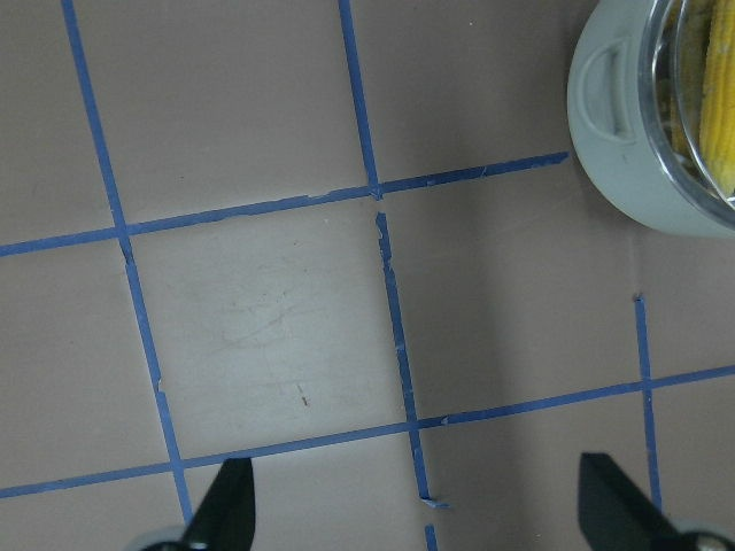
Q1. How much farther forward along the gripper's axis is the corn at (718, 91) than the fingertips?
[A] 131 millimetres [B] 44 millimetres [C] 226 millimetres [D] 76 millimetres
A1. [C] 226 millimetres

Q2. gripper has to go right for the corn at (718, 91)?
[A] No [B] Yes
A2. [B] Yes

